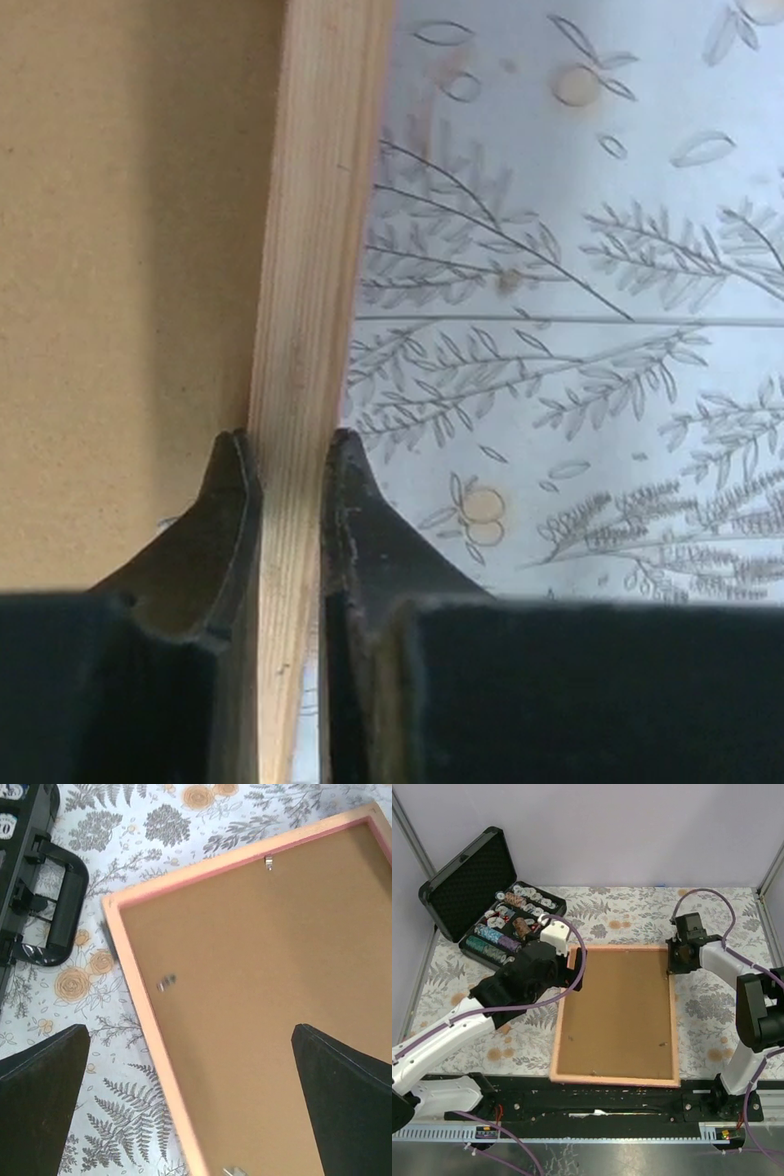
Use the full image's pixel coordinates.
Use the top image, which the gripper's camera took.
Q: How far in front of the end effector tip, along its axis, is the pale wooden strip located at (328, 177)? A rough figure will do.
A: 3 cm
